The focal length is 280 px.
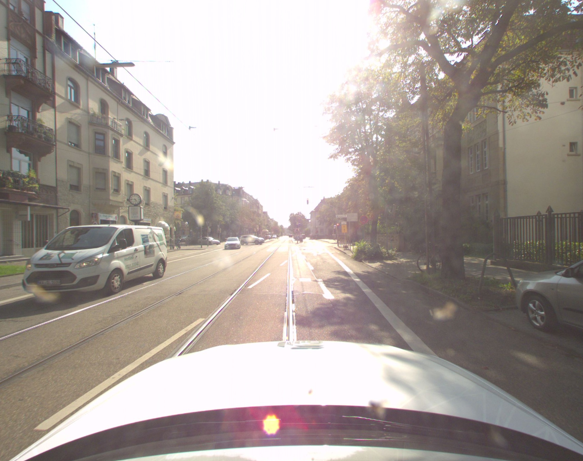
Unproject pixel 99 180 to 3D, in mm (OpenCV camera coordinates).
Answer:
(-16817, -4288, 25015)

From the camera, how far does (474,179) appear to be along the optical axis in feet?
73.3

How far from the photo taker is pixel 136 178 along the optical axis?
32175mm

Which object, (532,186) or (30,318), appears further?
(532,186)

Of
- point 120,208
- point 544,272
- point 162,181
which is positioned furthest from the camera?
point 162,181

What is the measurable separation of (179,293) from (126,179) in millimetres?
27679

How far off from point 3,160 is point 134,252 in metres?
15.7

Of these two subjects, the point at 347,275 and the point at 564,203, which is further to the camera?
the point at 564,203

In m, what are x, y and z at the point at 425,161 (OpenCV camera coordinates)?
(4.60, -2.33, 9.59)

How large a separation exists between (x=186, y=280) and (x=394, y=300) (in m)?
6.94

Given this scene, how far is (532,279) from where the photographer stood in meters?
4.71

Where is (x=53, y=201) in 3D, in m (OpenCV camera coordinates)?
(-17.28, -2.06, 20.83)

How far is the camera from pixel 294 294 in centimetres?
731

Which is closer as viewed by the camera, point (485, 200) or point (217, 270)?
point (217, 270)

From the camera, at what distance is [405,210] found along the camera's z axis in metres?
20.0

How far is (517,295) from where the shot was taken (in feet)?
16.6

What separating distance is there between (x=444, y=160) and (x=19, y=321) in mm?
11005

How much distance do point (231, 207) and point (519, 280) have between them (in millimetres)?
78417

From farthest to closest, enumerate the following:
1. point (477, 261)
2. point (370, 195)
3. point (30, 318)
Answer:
point (370, 195)
point (477, 261)
point (30, 318)

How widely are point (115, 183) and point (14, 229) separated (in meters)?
9.72

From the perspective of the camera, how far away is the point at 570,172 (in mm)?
19517

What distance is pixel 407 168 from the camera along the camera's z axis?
58.8 ft

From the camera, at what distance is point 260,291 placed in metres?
7.74
